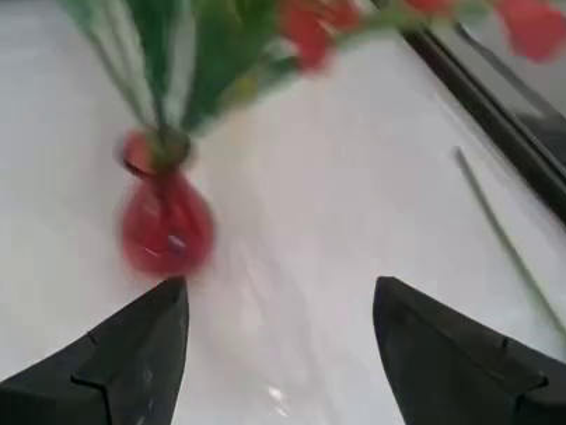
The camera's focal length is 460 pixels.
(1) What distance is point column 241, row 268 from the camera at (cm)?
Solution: around 33.6 cm
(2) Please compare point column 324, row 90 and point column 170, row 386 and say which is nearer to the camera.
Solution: point column 170, row 386
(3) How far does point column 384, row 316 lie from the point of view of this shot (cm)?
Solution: around 10.0 cm
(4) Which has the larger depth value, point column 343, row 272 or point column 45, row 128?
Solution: point column 45, row 128
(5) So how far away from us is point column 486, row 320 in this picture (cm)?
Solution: around 33.5 cm
